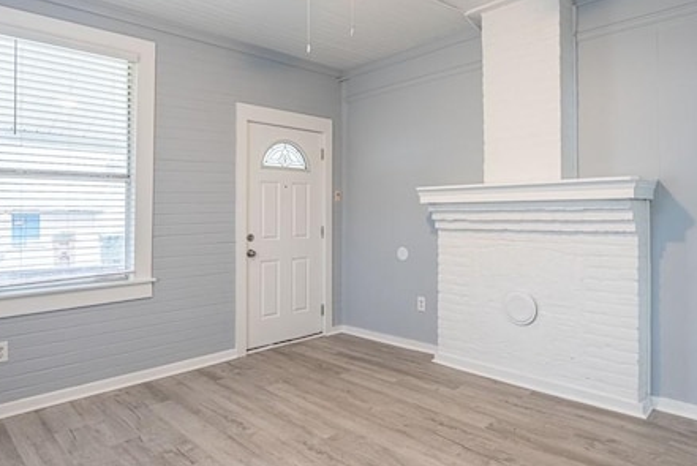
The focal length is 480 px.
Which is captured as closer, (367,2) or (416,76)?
(367,2)

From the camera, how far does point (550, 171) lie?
10.7 ft

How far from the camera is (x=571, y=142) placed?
3.31m

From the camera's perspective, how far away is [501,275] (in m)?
3.52

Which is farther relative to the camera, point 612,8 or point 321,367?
point 321,367

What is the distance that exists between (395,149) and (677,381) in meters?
2.77

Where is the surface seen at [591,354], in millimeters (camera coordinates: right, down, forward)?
(1542, 773, 3087)

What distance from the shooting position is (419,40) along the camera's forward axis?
4122 millimetres

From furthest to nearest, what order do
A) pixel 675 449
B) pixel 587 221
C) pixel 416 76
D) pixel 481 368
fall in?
pixel 416 76
pixel 481 368
pixel 587 221
pixel 675 449

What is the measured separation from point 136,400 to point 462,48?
3.65 m

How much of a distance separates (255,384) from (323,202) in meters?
2.00

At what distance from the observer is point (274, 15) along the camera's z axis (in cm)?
348

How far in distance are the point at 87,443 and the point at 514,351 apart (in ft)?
9.11

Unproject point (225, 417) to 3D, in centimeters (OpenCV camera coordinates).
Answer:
(-75, 112, 286)

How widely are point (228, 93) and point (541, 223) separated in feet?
8.69

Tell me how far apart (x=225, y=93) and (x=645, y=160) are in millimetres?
3101

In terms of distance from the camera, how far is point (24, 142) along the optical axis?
2919mm

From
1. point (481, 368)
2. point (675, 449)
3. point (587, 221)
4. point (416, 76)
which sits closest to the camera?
point (675, 449)

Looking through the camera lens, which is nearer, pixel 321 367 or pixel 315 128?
pixel 321 367

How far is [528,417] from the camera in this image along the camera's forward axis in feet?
9.47

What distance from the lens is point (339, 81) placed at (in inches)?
193

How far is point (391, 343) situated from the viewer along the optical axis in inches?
177

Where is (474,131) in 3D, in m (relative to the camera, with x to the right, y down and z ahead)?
(1.03, -0.83, 3.96)
